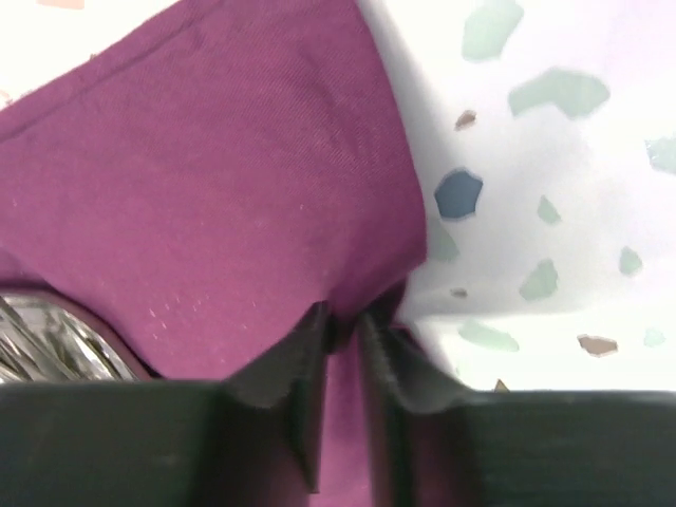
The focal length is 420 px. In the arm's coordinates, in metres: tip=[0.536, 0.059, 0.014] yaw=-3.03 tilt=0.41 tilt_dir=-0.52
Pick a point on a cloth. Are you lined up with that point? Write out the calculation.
Cloth: at (211, 190)
Spot straight below the gripper: (342, 310)
Gap right in the picture ≈ -0.041 m
Gap up in the picture ≈ 0.043 m
Picture right, in the arm's axes = (cos(yaw), sin(yaw)) = (cos(-3.03), sin(-3.03)) = (-0.994, -0.111)
Picture up, in the arm's axes = (-sin(yaw), cos(yaw)) = (0.111, -0.994)
Move = gap right · picture right + gap up · picture up = -0.041 · (-0.994, -0.111) + 0.043 · (0.111, -0.994) = (0.046, -0.038) m
Goal = tip + move = (0.536, 0.059) + (0.046, -0.038) = (0.582, 0.021) m
Distance to move = √(0.046² + (-0.038)²) = 0.060 m
Lined up (within 0.02 m)? 0.060 ≥ 0.02, so no
